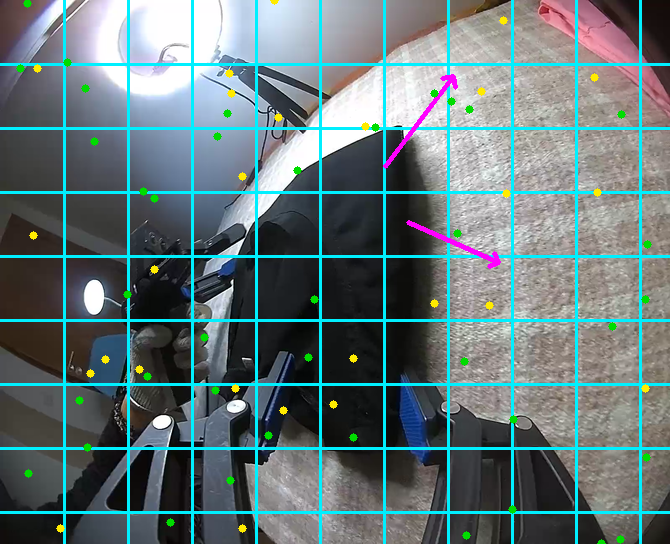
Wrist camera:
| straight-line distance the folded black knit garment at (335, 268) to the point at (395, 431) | 3 in |
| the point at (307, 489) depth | 5 in |
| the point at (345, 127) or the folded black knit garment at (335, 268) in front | The folded black knit garment at (335, 268) |
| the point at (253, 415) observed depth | 3 in |
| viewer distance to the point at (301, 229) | 6 in |
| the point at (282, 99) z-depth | 13 in |
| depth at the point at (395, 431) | 4 in |
